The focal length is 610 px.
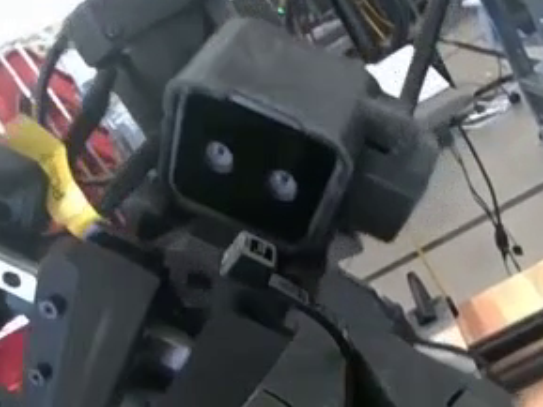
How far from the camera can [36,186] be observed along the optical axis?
0.172 m

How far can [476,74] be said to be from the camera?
4210 mm

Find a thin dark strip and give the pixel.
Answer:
(312, 316)

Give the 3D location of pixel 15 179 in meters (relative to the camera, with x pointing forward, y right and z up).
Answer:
(0.168, -0.069, 0.006)

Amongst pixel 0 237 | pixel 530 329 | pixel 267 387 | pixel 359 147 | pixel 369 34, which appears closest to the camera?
pixel 267 387

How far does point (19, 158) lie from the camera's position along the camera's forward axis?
6.73 inches

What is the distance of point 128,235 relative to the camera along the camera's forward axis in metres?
0.167

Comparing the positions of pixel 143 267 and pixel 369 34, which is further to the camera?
pixel 369 34

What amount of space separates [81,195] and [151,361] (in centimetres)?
5.4

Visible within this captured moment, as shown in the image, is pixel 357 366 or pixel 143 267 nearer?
pixel 357 366

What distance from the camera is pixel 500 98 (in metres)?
3.833

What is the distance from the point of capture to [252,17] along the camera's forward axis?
16.4 centimetres

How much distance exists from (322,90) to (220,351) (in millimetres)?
66

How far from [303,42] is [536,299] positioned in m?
0.606

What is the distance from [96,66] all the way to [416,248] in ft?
9.093

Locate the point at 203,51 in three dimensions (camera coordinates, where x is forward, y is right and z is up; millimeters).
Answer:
(154, -17, 37)

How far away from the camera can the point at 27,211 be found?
0.174 metres

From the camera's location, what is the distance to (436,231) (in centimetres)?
292.2
